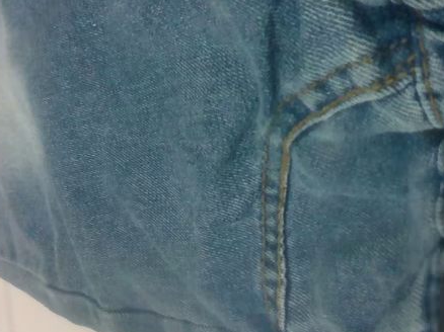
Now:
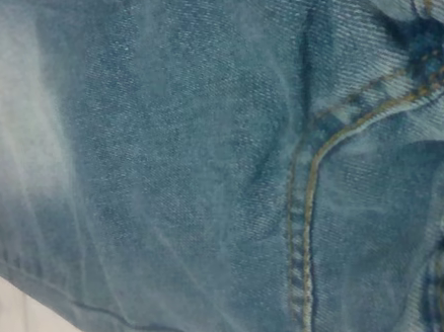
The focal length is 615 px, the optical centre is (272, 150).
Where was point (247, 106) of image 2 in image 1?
[220, 86]
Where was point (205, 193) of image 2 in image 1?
[178, 175]
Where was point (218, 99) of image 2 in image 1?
[188, 78]
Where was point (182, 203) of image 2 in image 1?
[155, 186]
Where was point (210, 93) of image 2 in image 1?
[180, 72]
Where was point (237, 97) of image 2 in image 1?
[207, 76]
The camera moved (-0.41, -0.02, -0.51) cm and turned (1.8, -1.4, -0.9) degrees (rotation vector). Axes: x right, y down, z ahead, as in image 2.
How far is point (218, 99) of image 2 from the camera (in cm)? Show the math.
Match in image 1: (188, 78)
Lens distortion: small
Corrected for the turn = (188, 78) rotated by (-1.8, 1.4, 0.9) degrees = (204, 97)
Shift in x = 204 - 218 = -14 px
Pixels from centre = 204 - 272 = -68 px
Depth = (focal length * move right - pixels from centre * move ahead) / shift = (615 * (-0.41) - (-68) * (-0.51)) / (-14) = (-252.15 - 34.68) / (-14) = -286.83 / (-14) = 20.5 cm
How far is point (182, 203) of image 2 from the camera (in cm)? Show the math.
Match in image 1: (155, 186)
Lens distortion: small
Corrected for the turn = (155, 186) rotated by (-1.8, 1.4, 0.9) degrees = (170, 204)
Shift in x = 170 - 182 = -12 px
Pixels from centre = 170 - 272 = -102 px
Depth = (focal length * move right - pixels from centre * move ahead) / shift = (615 * (-0.41) - (-102) * (-0.51)) / (-12) = (-252.15 - 52.02) / (-12) = -304.17 / (-12) = 25.3 cm
